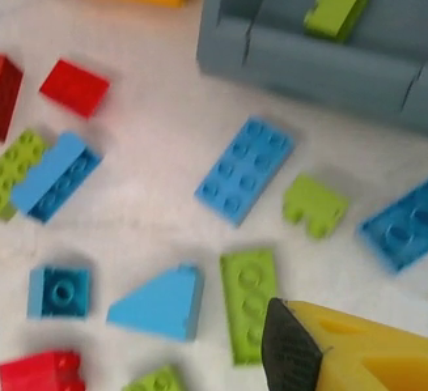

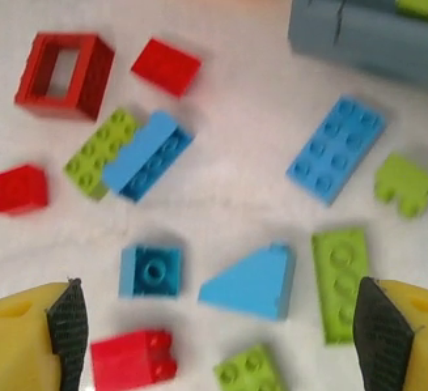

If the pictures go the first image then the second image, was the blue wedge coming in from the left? Yes
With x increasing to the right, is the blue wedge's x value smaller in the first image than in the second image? Yes
